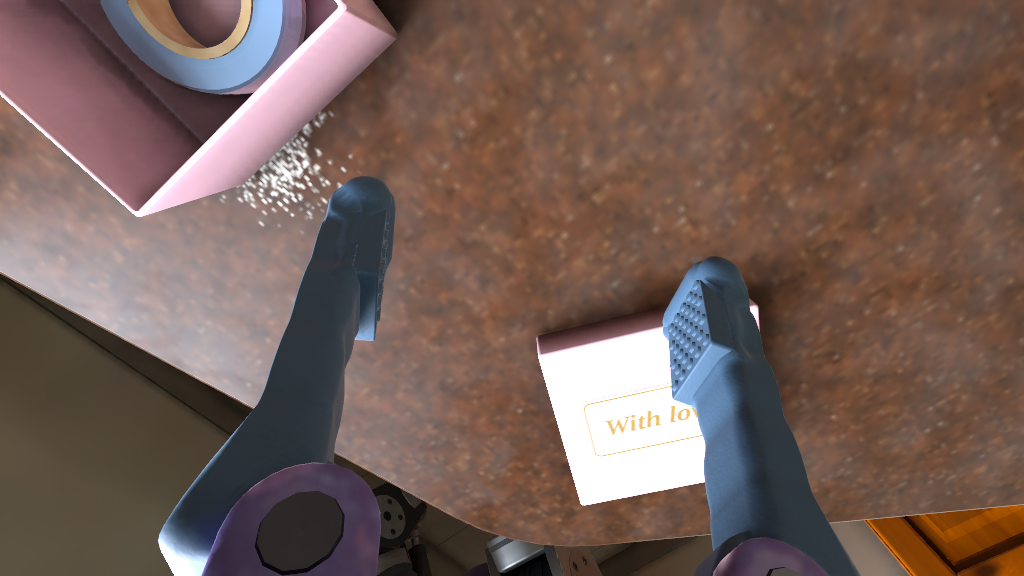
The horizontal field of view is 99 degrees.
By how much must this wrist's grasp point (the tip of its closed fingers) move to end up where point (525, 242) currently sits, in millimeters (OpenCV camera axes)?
(-2, -13, 80)

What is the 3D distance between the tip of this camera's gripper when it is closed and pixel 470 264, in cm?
9.0

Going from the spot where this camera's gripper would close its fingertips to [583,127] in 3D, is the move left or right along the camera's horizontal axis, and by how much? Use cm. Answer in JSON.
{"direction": "right", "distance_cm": 2.3}

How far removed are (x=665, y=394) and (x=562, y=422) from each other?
0.181 feet

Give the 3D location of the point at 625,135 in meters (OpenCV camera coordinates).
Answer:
(0.050, -0.068, 0.196)

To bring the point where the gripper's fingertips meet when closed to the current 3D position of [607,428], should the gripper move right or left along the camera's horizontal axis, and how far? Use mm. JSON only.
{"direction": "right", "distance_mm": 43}

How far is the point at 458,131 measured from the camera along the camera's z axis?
195 mm

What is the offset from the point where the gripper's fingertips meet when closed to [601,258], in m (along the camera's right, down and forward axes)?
(0.036, -0.006, 0.083)

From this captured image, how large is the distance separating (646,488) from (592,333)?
103mm

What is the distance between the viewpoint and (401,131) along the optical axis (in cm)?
19.5

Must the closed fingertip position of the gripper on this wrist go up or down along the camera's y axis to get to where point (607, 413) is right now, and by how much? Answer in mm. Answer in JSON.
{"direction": "down", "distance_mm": 75}

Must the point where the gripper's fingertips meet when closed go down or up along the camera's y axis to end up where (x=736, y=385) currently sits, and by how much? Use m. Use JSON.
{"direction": "down", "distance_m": 0.030}

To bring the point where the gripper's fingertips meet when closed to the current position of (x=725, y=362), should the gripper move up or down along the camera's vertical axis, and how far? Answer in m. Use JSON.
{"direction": "down", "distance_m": 0.026}

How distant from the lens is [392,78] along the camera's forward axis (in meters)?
0.187

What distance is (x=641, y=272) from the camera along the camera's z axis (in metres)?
0.222

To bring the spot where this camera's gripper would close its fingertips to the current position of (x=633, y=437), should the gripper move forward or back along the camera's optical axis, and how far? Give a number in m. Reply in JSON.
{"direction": "forward", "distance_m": 0.102}

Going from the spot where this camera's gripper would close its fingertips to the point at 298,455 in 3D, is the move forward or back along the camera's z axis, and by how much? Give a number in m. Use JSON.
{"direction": "back", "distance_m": 0.074}

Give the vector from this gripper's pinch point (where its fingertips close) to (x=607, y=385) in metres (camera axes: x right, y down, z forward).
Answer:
(0.040, 0.059, 0.089)

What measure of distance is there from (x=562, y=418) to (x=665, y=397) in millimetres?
54

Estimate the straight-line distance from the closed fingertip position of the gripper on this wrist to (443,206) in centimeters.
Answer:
8.9
